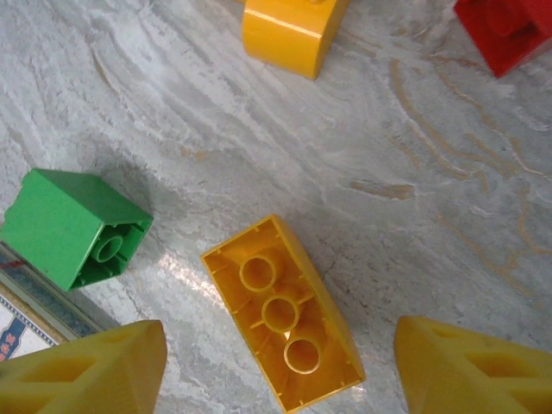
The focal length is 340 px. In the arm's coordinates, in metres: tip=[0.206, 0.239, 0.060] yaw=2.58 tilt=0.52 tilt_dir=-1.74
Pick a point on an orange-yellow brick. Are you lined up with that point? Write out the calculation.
Orange-yellow brick: at (280, 315)
Spot straight below the gripper: (296, 310)
Error right in the picture ≈ -0.006 m
Error up in the picture ≈ -0.003 m
Picture right, in the arm's axes = (cos(yaw), sin(yaw)) = (cos(2.58), sin(2.58)) = (-0.846, 0.533)
Picture up, in the arm's axes = (-sin(yaw), cos(yaw)) = (-0.533, -0.846)
Move = error right * picture right + error up * picture up = -0.006 * (-0.846, 0.533) + (-0.003) * (-0.533, -0.846) = (0.007, -0.001) m
Target = tip + move = (0.206, 0.239) + (0.007, -0.001) = (0.213, 0.238) m
Distance to move = sqrt(0.007^2 + (-0.001)^2) = 0.007 m
Lined up (within 0.02 m)? 0.007 < 0.02, so yes
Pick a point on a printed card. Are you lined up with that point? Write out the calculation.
Printed card: at (21, 324)
Spot straight below the gripper: (296, 310)
Error right in the picture ≈ -0.122 m
Error up in the picture ≈ -0.011 m
Picture right, in the arm's axes = (cos(yaw), sin(yaw)) = (cos(2.58), sin(2.58)) = (-0.846, 0.533)
Picture up, in the arm's axes = (-sin(yaw), cos(yaw)) = (-0.533, -0.846)
Move = error right * picture right + error up * picture up = -0.122 * (-0.846, 0.533) + (-0.011) * (-0.533, -0.846) = (0.109, -0.056) m
Target = tip + move = (0.206, 0.239) + (0.109, -0.056) = (0.315, 0.183) m
Distance to move = sqrt(0.109^2 + (-0.056)^2) = 0.123 m
Lined up (within 0.02 m)? 0.123 >= 0.02, so no
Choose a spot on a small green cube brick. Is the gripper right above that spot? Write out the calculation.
Small green cube brick: at (74, 227)
Spot straight below the gripper: (296, 310)
Error right in the picture ≈ -0.079 m
Error up in the picture ≈ 0.030 m
Picture right, in the arm's axes = (cos(yaw), sin(yaw)) = (cos(2.58), sin(2.58)) = (-0.846, 0.533)
Picture up, in the arm's axes = (-sin(yaw), cos(yaw)) = (-0.533, -0.846)
Move = error right * picture right + error up * picture up = -0.079 * (-0.846, 0.533) + 0.030 * (-0.533, -0.846) = (0.051, -0.067) m
Target = tip + move = (0.206, 0.239) + (0.051, -0.067) = (0.257, 0.172) m
Distance to move = sqrt(0.051^2 + (-0.067)^2) = 0.084 m
Lined up (within 0.02 m)? 0.084 >= 0.02, so no
